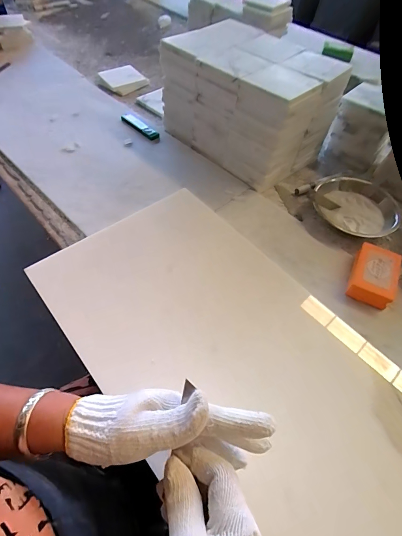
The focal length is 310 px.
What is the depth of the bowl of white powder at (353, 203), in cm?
55.9
